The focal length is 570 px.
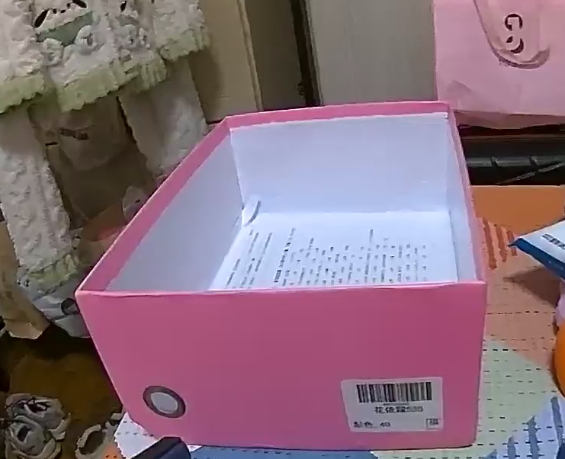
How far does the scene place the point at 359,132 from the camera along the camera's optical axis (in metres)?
0.497

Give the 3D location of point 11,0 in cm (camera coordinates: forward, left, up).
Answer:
(79.6, 44.7, 38.0)

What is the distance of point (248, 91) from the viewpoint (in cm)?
133.5

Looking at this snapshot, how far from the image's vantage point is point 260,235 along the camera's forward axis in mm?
533

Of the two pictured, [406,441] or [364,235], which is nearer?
[406,441]

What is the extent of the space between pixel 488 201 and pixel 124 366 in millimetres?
384

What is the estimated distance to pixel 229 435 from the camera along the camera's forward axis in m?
0.306

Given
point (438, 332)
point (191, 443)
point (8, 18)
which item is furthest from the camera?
point (8, 18)

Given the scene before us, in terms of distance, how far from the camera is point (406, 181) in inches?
20.05

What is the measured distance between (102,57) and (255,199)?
1.948ft

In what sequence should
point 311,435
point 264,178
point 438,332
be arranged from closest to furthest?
point 438,332 → point 311,435 → point 264,178

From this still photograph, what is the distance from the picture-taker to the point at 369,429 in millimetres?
282

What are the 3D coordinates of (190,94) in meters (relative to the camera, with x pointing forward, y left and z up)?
(1.317, 0.222, 0.320)

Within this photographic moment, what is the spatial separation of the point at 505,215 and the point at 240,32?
0.939m

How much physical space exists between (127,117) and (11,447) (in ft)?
2.687

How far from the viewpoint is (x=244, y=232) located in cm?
54.1

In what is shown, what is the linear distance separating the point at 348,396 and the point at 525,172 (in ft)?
2.663

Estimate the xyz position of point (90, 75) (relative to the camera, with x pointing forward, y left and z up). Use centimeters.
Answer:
(95.2, 34.5, 27.9)

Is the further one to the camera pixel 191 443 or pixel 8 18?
pixel 8 18

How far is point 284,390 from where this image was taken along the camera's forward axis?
10.94 inches

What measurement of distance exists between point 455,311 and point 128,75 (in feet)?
3.080

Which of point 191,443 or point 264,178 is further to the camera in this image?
point 264,178

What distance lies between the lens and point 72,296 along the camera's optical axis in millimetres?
1294
